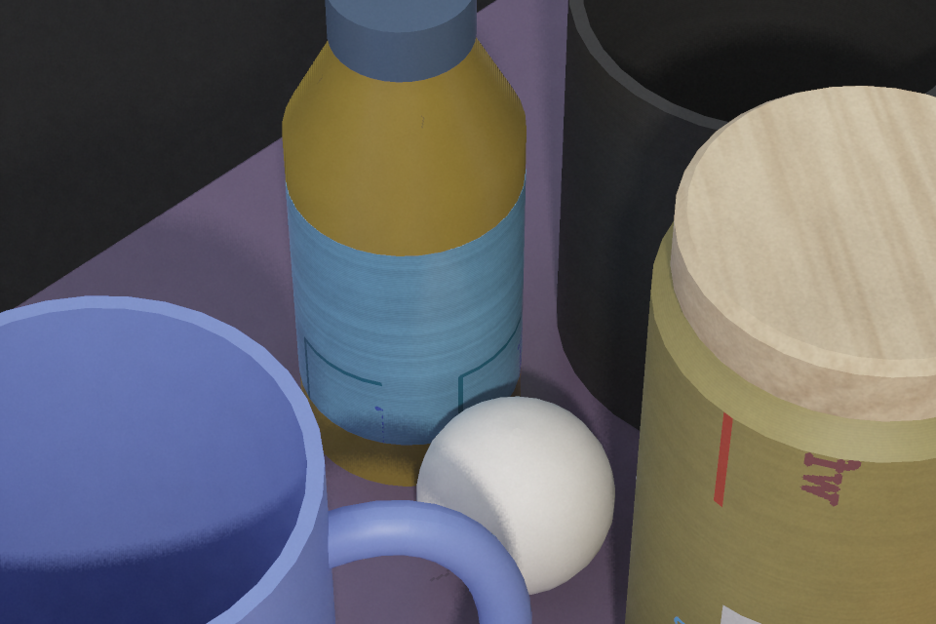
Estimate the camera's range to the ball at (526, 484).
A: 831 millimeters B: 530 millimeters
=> B
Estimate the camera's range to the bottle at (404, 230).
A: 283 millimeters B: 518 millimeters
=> B
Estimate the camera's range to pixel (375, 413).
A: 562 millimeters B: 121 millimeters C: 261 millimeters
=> A
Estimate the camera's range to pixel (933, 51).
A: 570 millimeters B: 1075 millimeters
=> A
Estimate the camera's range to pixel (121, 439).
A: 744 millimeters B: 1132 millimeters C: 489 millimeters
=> C
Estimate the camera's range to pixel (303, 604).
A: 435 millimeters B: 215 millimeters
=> A
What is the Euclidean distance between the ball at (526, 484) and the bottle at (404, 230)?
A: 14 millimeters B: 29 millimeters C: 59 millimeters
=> C
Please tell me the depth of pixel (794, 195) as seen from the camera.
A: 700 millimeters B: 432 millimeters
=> B
